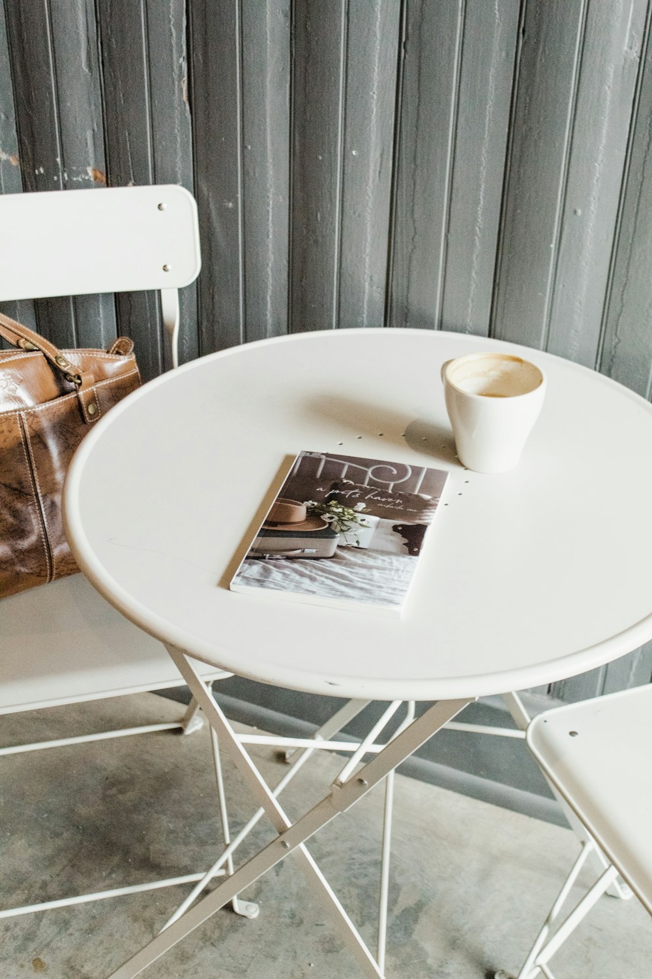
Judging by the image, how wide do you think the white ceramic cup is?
100 millimeters

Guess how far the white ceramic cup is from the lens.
1173 millimeters

